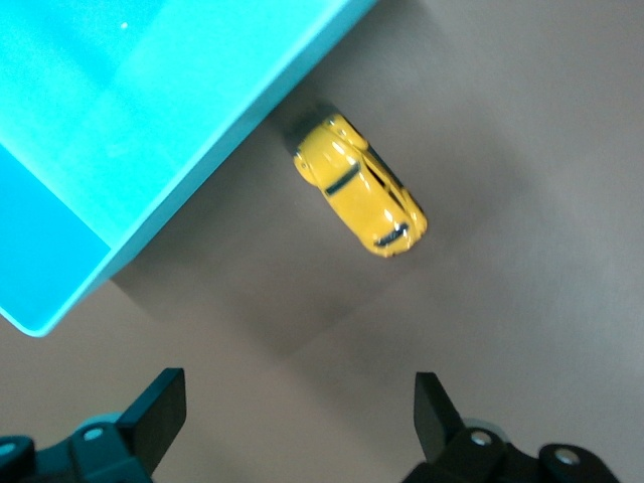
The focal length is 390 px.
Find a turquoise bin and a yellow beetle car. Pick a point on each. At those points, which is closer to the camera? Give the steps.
Turquoise bin: at (122, 90), depth ≈ 28.6 cm
Yellow beetle car: at (334, 158), depth ≈ 25.9 cm
Compare the depths: 25.9 < 28.6
Answer: yellow beetle car
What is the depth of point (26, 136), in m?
0.313
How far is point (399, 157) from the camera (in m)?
0.272
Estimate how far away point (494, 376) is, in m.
0.323
